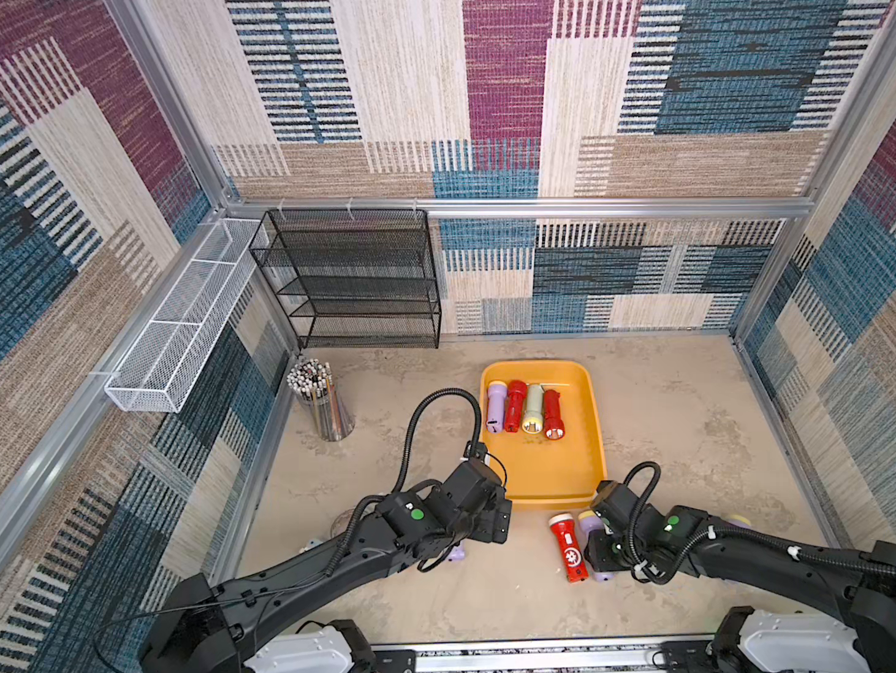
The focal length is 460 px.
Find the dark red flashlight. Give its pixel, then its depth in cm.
(516, 389), 106.7 cm
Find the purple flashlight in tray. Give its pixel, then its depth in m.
(497, 421), 1.016 m
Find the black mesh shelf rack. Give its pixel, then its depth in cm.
(346, 279), 111.4 cm
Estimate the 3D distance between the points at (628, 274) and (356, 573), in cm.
90.8
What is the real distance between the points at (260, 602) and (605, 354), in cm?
94.1
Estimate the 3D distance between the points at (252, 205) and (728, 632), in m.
1.126
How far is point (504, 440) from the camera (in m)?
1.020
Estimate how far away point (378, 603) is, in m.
0.822
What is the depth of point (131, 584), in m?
0.716
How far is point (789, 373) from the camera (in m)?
1.071
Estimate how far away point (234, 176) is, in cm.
91.1
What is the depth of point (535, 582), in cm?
84.1
